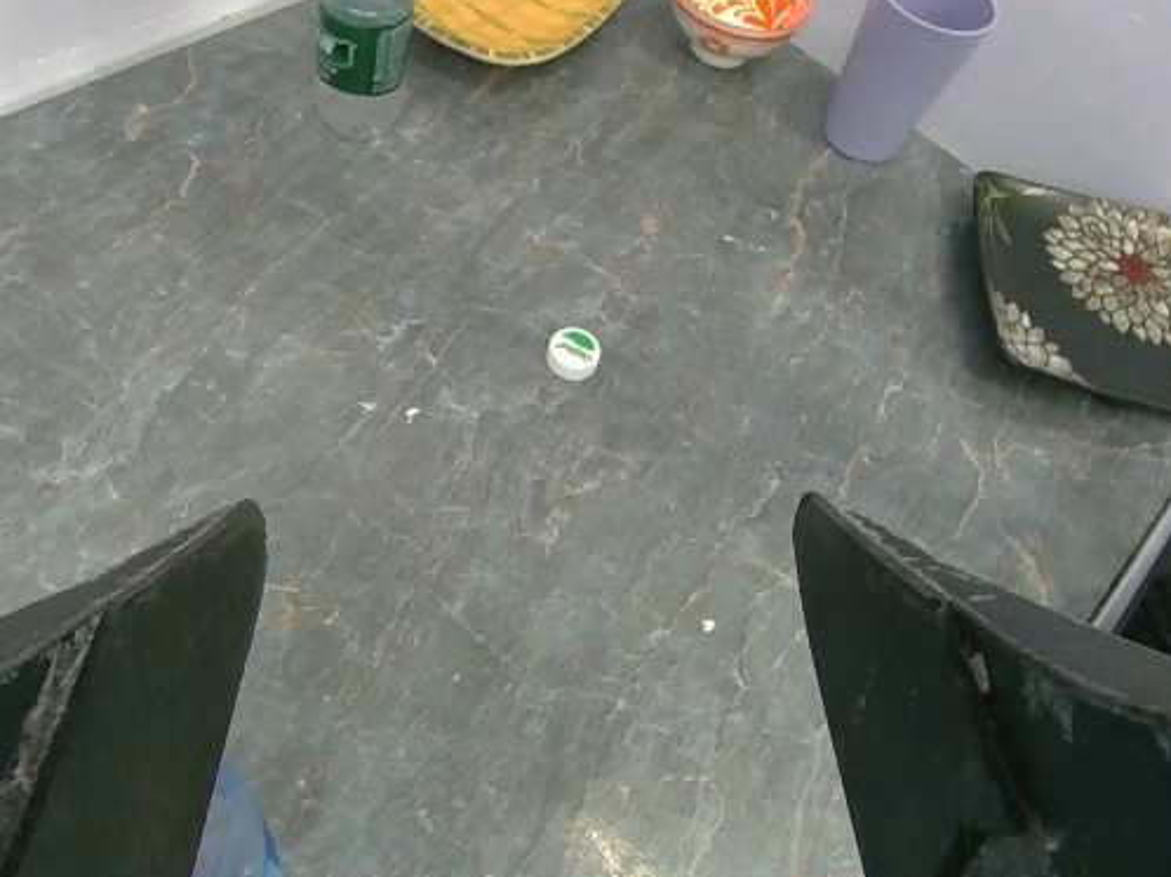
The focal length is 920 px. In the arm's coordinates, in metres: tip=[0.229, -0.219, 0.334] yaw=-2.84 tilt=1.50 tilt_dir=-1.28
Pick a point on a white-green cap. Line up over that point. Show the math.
White-green cap: pixel (570, 346)
Where the gripper would land: (439, 861)
Error right in the picture ≈ 0.063 m
Error up in the picture ≈ 0.288 m
Picture right, in the arm's axes = (cos(yaw), sin(yaw)) = (cos(-2.84), sin(-2.84)) = (-0.955, -0.297)
Picture up, in the arm's axes = (-sin(yaw), cos(yaw)) = (0.297, -0.955)
Move = error right * picture right + error up * picture up = 0.063 * (-0.955, -0.297) + 0.288 * (0.297, -0.955) = (0.025, -0.294) m
Target = tip + move = (0.229, -0.219) + (0.025, -0.294) = (0.254, -0.513) m
Distance to move = sqrt(0.025^2 + (-0.294)^2) = 0.295 m
Lined up before moving (within 0.02 m)? 0.295 >= 0.02, so no
